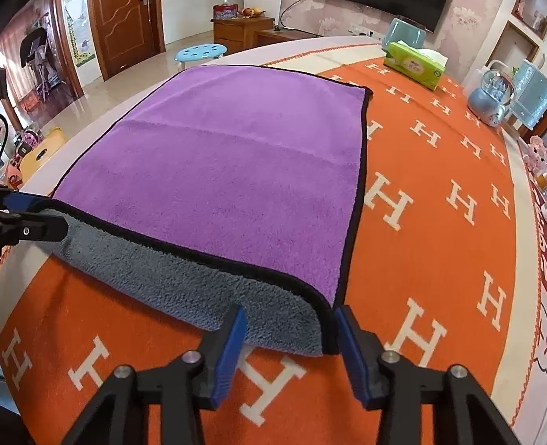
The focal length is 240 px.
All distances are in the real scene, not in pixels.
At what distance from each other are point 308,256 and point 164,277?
0.307 ft

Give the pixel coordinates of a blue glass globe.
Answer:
(490,99)

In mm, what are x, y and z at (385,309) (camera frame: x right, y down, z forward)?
(77, 58, 144)

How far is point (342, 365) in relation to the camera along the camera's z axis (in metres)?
0.12

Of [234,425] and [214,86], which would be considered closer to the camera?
[234,425]

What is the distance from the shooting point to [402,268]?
0.16 metres

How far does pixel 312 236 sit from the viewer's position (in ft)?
0.54

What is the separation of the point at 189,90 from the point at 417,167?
290mm

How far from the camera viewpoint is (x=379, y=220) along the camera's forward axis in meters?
0.18

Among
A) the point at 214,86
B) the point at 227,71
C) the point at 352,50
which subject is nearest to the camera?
the point at 214,86

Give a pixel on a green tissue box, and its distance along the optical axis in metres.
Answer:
[414, 63], 0.373 metres

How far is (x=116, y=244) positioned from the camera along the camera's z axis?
13.9 cm

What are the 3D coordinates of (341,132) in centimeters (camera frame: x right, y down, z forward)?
(6.9, -9.5, 23.2)

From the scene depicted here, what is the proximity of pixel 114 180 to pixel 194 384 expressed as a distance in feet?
0.63

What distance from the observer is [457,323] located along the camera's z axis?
0.14 metres

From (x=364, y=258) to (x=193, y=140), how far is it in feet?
0.60

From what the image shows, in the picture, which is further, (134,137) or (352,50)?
(352,50)

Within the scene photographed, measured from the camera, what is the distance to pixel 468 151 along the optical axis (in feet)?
0.91

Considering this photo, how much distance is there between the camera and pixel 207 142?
8.27 inches
